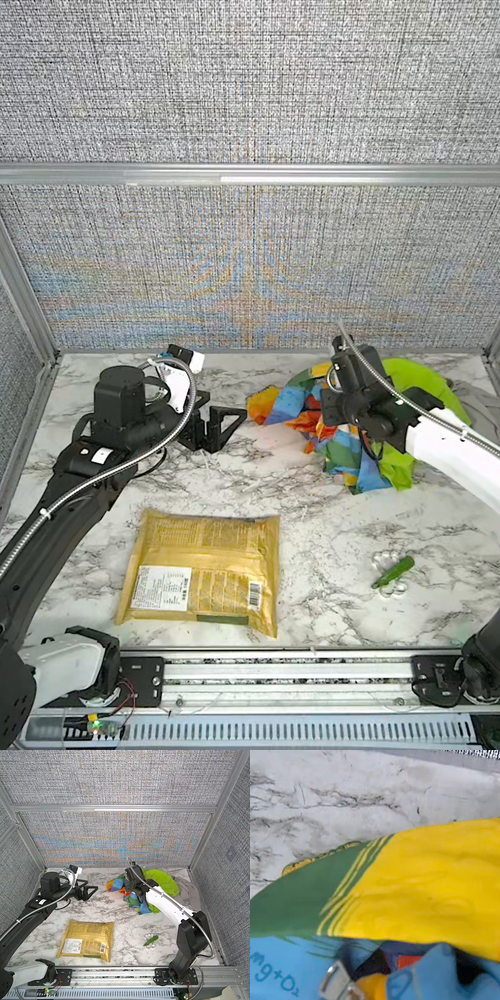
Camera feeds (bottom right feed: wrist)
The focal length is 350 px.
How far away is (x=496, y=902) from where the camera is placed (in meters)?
0.09

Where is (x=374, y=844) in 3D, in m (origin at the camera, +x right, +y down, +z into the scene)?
(0.001, -0.010, 0.135)

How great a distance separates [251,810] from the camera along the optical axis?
0.41 meters

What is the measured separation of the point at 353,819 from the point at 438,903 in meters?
0.30

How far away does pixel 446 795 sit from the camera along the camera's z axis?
38.9 centimetres

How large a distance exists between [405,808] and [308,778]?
11.3cm

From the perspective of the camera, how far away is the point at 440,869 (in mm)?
111

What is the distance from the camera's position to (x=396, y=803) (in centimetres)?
39.1

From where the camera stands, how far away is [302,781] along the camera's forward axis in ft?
1.37

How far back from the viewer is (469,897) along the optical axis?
0.10 metres

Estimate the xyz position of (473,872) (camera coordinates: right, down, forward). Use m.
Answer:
(0.030, -0.001, 0.105)

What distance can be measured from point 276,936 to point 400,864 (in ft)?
0.14

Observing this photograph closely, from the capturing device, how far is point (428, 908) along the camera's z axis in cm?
9.8

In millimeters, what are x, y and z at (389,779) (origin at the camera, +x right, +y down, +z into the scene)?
(19, -97, 407)

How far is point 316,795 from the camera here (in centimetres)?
40.8
